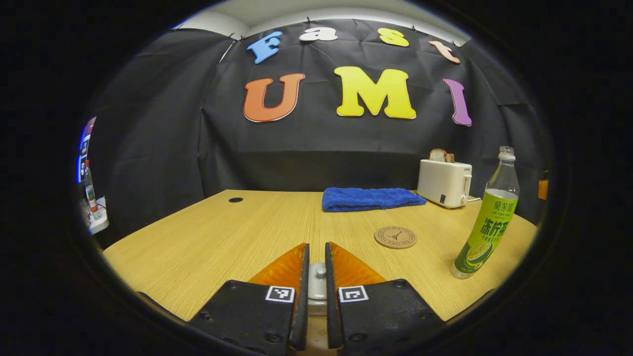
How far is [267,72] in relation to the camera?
59.5 cm

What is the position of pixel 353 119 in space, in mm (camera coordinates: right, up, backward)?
(142, 269, -548)

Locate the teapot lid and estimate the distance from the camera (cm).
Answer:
[317, 289], 8.0 cm

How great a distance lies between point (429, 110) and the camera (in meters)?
0.47

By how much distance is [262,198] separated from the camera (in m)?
0.54

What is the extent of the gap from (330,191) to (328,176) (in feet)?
0.37

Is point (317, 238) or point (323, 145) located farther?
point (323, 145)

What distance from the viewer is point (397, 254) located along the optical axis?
20.8 centimetres

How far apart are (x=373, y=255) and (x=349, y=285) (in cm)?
16.9

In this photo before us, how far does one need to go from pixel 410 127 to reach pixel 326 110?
0.34m

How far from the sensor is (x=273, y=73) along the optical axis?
59.0cm

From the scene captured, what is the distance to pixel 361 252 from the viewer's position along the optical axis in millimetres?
230

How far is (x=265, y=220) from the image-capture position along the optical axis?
0.35 metres

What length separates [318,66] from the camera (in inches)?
21.56

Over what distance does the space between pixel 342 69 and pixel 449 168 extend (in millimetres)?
616

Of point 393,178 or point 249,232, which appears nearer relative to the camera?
point 249,232

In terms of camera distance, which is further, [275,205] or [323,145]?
[323,145]

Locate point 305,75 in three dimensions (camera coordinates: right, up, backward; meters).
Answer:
(-0.048, 0.549, -0.565)
